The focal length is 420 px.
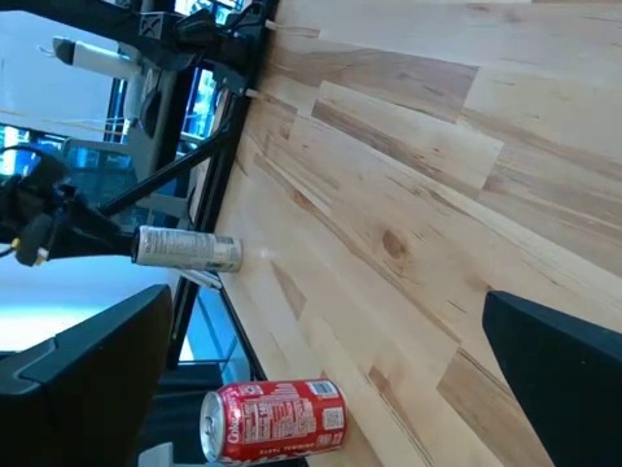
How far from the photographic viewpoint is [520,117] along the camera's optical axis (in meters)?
0.280

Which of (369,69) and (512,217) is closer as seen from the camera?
(512,217)

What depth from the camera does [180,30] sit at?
24.11 inches

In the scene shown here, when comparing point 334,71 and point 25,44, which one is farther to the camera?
point 25,44

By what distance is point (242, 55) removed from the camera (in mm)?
672

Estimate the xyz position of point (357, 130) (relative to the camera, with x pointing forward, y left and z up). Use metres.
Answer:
(0.437, -0.047, 0.107)

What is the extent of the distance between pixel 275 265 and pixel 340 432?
23.8 cm

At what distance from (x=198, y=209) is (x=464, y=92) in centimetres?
62.2

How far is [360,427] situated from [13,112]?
288.4cm

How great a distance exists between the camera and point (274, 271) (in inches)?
21.96

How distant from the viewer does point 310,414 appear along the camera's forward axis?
0.368 m

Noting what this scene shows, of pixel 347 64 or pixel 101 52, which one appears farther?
pixel 101 52

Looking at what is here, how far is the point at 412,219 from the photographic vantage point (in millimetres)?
353

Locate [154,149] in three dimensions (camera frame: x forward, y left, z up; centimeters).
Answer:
(110.7, 41.8, 22.4)

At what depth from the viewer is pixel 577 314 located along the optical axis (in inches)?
9.28

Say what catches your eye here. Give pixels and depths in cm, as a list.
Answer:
- red can [271, 418]: 34.7 cm

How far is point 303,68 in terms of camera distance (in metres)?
0.558

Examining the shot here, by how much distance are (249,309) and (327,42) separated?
37.6cm
